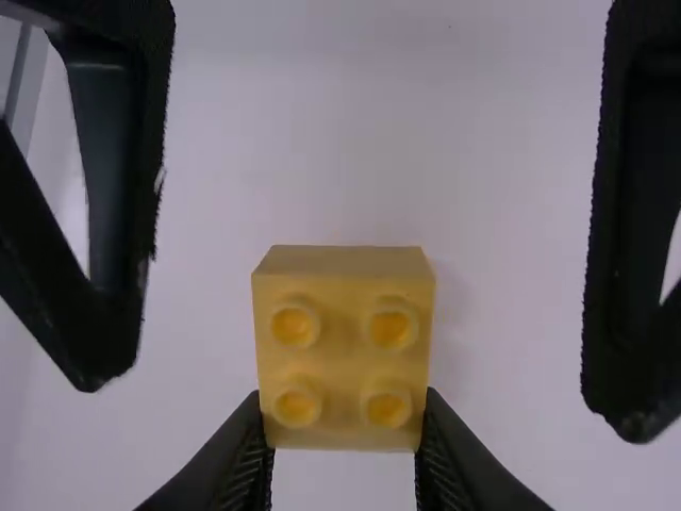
(1) Find out if pixel x=13, y=200 is farther than 100mm from the camera
(A) Yes
(B) No
Solution: (B) No
(2) For my depth test, please say which of pixel x=583, y=68 and pixel x=486, y=454 is the farther object.
(A) pixel x=486, y=454
(B) pixel x=583, y=68
Solution: (B) pixel x=583, y=68
(3) the depth at pixel x=179, y=406?
(A) 30mm
(B) 263mm
(C) 62mm
(D) 128mm
Solution: (B) 263mm
(4) depth from camera for pixel x=273, y=475
(A) 947mm
(B) 132mm
(C) 491mm
(D) 255mm
Solution: (D) 255mm
(5) I need the actual distance from pixel x=179, y=406 to pixel x=486, y=454, not the on-screen one.
(A) 150mm
(B) 644mm
(C) 244mm
(D) 397mm
Solution: (C) 244mm
(6) I'd like the distance from the camera to pixel x=560, y=447.
(A) 944mm
(B) 248mm
(C) 604mm
(D) 387mm
Solution: (B) 248mm
(7) Estimate the distance that separates pixel x=13, y=200 and pixel x=273, y=475.
(A) 469mm
(B) 246mm
(C) 129mm
(D) 894mm
Solution: (B) 246mm
(8) What's the camera depth reading for pixel x=614, y=276?
(A) 281mm
(B) 140mm
(C) 69mm
Solution: (C) 69mm
